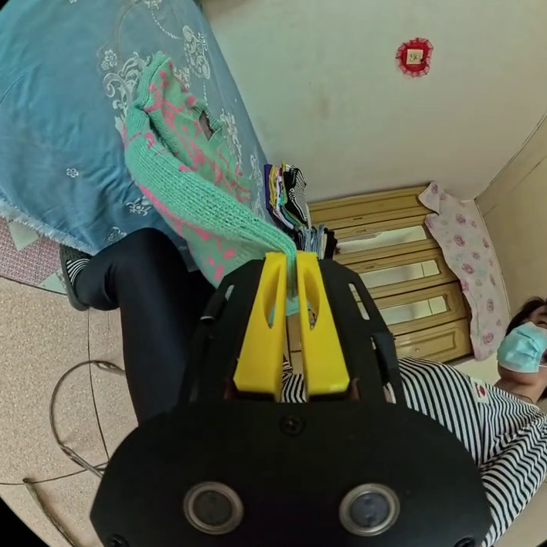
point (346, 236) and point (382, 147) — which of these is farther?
point (346, 236)

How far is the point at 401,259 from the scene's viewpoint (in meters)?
2.109

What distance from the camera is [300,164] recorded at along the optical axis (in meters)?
1.895

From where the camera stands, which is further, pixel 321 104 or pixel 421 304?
pixel 421 304

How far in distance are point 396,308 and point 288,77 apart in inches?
89.24

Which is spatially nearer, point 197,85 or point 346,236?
point 197,85

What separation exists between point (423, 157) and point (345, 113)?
3.672 ft

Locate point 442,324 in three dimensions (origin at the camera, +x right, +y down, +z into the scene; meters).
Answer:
(1.761, 0.563, 1.819)

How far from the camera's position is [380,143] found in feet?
5.278

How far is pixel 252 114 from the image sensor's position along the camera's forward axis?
1.312m

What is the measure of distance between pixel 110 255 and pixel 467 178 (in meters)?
3.585

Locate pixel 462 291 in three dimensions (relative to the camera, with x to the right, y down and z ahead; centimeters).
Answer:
(205.4, 23.2, 180.5)

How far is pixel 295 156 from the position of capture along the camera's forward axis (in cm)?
178.9

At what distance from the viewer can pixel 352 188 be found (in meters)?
2.328

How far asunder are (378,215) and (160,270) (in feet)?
7.993

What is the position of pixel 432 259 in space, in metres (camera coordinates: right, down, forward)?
(1.762, -0.132, 2.007)

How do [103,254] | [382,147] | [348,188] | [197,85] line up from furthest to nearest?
[348,188], [382,147], [197,85], [103,254]

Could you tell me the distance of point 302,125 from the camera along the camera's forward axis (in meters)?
1.446

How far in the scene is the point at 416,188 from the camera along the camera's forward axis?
2.180 meters

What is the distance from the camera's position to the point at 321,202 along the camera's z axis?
249.9 cm

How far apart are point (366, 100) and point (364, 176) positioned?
1002 millimetres

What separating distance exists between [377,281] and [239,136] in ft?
6.234

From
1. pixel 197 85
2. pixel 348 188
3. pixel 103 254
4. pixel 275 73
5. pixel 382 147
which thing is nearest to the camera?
pixel 103 254
